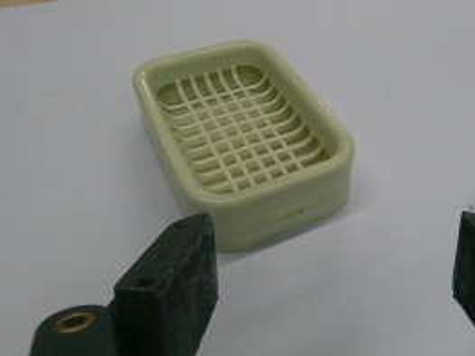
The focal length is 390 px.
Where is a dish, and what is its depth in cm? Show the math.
Pixel: (242, 136)
Edge pixels: (169, 171), (321, 103)
Apparent size = sqrt((321 - 169)^2 + (171 - 103)^2) = 167 px
Physical size: about 8.4 cm
Distance = focal length * physical size / apparent size = 390 * 8.4 / 167 = 19.6 cm
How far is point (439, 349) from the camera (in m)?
0.159
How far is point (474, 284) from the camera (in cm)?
9.1
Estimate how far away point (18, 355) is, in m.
0.151
